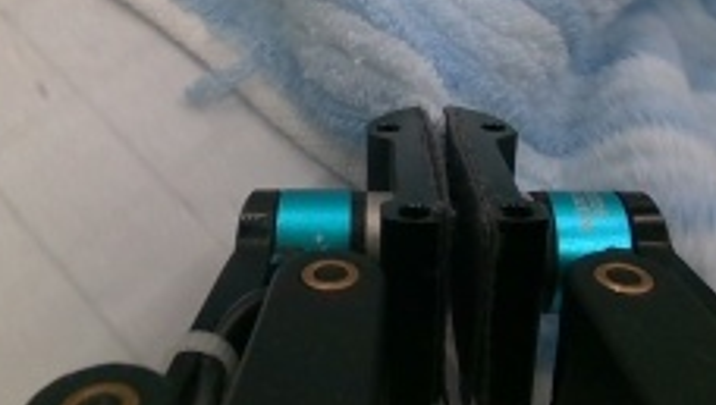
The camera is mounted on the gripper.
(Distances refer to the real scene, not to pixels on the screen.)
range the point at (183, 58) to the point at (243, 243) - 5 centimetres
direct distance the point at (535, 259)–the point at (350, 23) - 5 centimetres
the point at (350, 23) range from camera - 11 centimetres
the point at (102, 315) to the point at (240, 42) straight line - 5 centimetres
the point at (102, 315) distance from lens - 10 centimetres
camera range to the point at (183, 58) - 12 centimetres
